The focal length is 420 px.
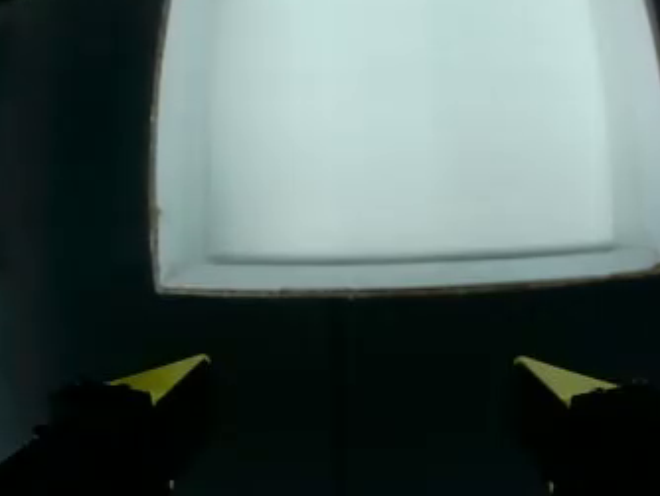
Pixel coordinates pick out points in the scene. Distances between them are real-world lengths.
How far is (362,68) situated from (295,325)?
231 millimetres

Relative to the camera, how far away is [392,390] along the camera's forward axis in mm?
361

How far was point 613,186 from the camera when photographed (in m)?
0.317

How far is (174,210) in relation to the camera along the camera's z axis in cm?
28.4

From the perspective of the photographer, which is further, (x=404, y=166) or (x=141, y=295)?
(x=141, y=295)

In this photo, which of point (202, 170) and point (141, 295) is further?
point (141, 295)

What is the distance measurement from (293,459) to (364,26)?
414 mm

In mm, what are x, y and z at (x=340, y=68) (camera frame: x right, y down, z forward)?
(8, -155, 337)

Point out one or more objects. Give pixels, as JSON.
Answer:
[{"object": "white box", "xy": [404, 277]}]

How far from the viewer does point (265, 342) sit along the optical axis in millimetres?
367

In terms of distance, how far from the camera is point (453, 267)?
30.2cm

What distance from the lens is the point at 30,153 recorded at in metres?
0.376

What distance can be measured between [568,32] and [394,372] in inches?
14.24

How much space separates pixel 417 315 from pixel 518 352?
10.4 centimetres

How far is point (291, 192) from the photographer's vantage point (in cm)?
35.0

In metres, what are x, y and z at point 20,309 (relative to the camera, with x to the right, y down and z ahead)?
(-0.370, 0.082, 0.395)

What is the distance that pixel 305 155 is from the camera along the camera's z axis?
34.6 centimetres
